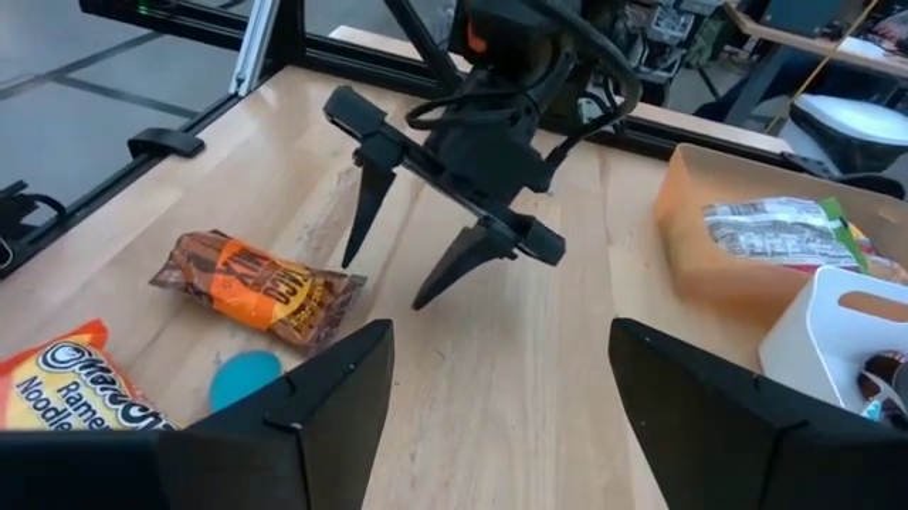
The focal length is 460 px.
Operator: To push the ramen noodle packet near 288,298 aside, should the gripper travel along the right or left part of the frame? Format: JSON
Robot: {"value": "left"}
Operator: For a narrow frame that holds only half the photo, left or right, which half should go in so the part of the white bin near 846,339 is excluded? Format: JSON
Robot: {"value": "left"}
